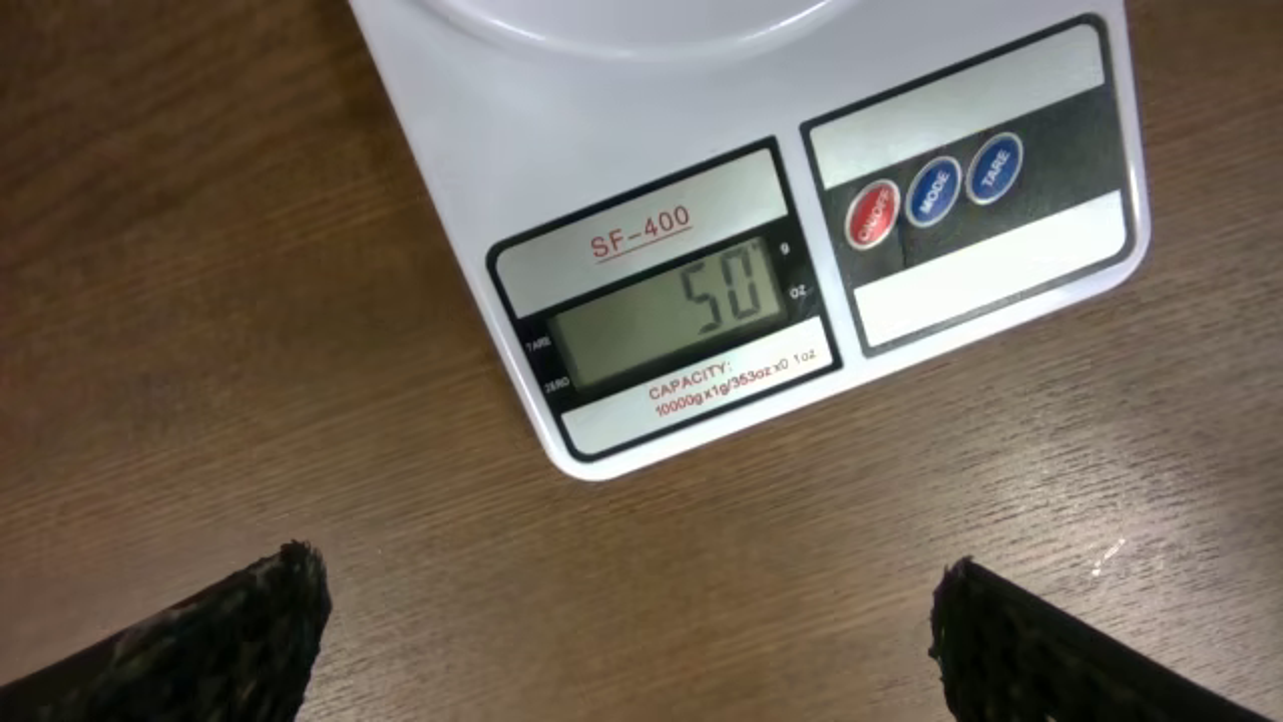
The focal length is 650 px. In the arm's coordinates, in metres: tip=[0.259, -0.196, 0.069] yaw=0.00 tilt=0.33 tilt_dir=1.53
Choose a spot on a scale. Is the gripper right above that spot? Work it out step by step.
Scale: at (772, 191)
Going straight down, the gripper lands at: (635, 467)
Gap right in the image ≈ 0.031 m
Gap up in the image ≈ 0.065 m
Image right, in the arm's axes = (cos(yaw), sin(yaw)) = (cos(0.00), sin(0.00)) = (1.000, 0.000)
Image up, in the arm's axes = (-sin(yaw), cos(yaw)) = (0.000, 1.000)
Move = gap right × image right + gap up × image up = 0.031 × (1.000, 0.000) + 0.065 × (0.000, 1.000) = (0.031, 0.065) m
New position = tip + move = (0.259, -0.196) + (0.031, 0.065) = (0.290, -0.131) m
Length of the move = √(0.031² + 0.065²) = 0.072 m
Lined up (within 0.02 m)? 0.072 ≥ 0.02, so no
